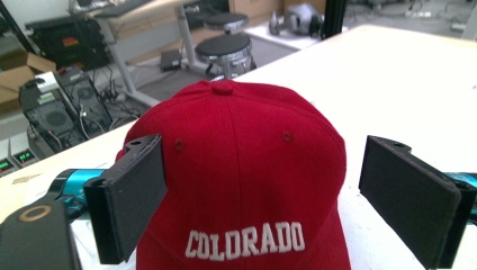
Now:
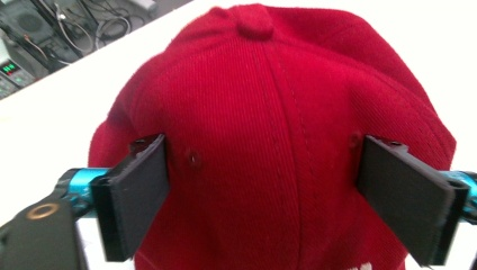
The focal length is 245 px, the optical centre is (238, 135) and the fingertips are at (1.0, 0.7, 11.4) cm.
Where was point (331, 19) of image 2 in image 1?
[273, 88]
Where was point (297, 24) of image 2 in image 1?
[254, 90]
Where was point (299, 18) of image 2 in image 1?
[255, 87]
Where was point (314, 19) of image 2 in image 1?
[264, 88]
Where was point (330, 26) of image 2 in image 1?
[273, 91]
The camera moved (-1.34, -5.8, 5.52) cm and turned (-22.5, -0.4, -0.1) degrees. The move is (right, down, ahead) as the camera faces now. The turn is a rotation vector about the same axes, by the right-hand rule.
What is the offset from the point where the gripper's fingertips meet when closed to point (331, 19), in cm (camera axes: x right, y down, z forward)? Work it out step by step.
Same point in image 1: (273, 88)
Lens distortion: small
With the camera's turn undone = (273, 88) rotated by (22.5, 0.4, 0.1) degrees = (281, -26)
Disparity in x = 281 - 331 = -50 px
Pixels from centre = 281 - 238 = 43 px
Depth = (focal length · move right - pixels from centre · move ahead) / disparity = (245 · (-1.34) - 43 · 5.52) / (-50) = (-328.3 - 237.36) / (-50) = -565.66 / (-50) = 11.3 cm
Right of the camera = (x - centre x) · depth / focal length = (331 - 238) · 11.3 / 245 = 4.3 cm
Down from the camera = (y - centre y) · depth / focal length = (19 - 135) · 11.3 / 245 = -5.4 cm
From the fingertips = (right, down, depth) - fingertips = (4.3, -5.4, 11.3) - (1.0, 0.7, 11.4) = (3.3, -6.1, -0.1) cm
Between the fingers? no
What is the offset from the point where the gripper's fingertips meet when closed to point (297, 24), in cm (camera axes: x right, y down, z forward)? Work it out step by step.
Same point in image 1: (254, 90)
Lens distortion: small
With the camera's turn undone = (254, 90) rotated by (22.5, 0.4, 0.1) degrees = (259, -24)
Disparity in y = -24 - 24 = -48 px
Pixels from centre = -24 - 135 = -159 px
Depth = (focal length · move down - pixels from centre · move ahead) / disparity = (245 · (-5.8) - (-159) · 5.52) / (-48) = (-1421 - (-877.68)) / (-48) = -543.32 / (-48) = 11.3 cm
Right of the camera = (x - centre x) · depth / focal length = (297 - 238) · 11.3 / 245 = 2.7 cm
Down from the camera = (y - centre y) · depth / focal length = (24 - 135) · 11.3 / 245 = -5.1 cm
From the fingertips = (right, down, depth) - fingertips = (2.7, -5.1, 11.3) - (1.0, 0.7, 11.4) = (1.7, -5.8, -0.1) cm
Between the fingers? no
